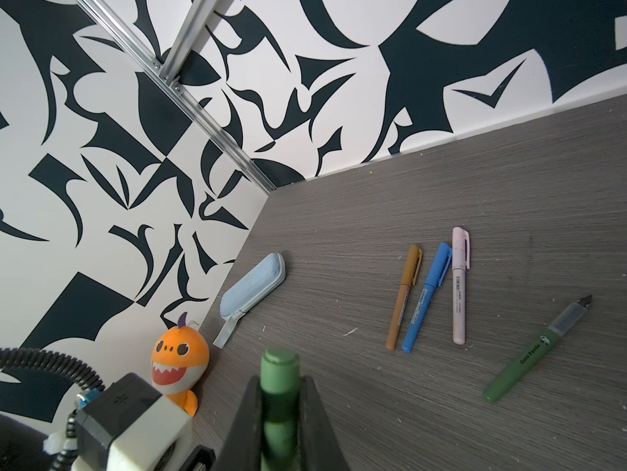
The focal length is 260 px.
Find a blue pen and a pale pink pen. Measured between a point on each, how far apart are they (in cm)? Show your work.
Blue pen: pixel (439, 269), depth ~ 32.9 cm
Pale pink pen: pixel (459, 259), depth ~ 31.7 cm
Offset in the image plane ~ 2.2 cm
Depth offset = 32.9 - 31.7 = 1.2 cm
Straight-line distance = sqrt(offset in the image plane**2 + depth offset**2) = sqrt(2.2**2 + 1.2**2) = 2.5 cm
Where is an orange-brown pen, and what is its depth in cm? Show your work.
Position in the image: (415, 252)
Edge pixels: (391, 350), (417, 247)
Apparent span = sqrt((417 - 391)**2 + (350 - 247)**2) = 106 px
True span ~ 13.5 cm
Depth = focal length * true span / apparent span = 260 * 13.5 / 106 = 33.1 cm
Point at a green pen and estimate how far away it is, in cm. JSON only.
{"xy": [551, 336], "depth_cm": 22.9}
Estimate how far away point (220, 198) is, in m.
0.786
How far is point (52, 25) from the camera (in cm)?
55.2
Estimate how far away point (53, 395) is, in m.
0.547
